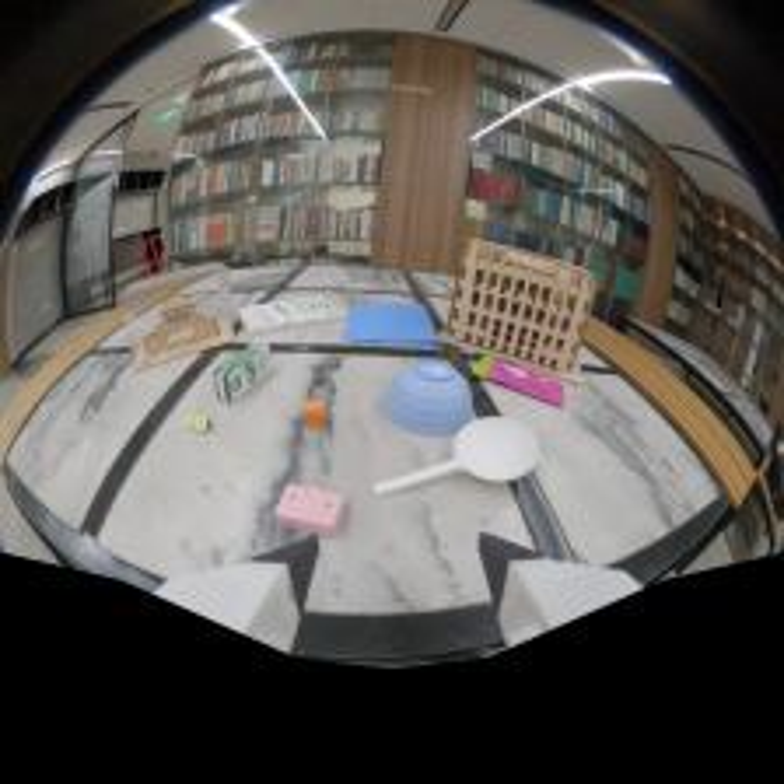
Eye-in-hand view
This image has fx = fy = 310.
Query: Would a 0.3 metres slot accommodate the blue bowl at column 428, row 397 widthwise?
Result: yep
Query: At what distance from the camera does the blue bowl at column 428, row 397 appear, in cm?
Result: about 44.2 centimetres
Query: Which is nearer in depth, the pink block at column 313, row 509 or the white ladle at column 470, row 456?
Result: the pink block
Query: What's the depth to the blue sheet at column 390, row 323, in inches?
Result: about 32.1 inches
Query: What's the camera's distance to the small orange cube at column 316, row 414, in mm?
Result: about 430 millimetres
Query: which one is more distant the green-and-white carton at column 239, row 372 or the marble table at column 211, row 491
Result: the green-and-white carton
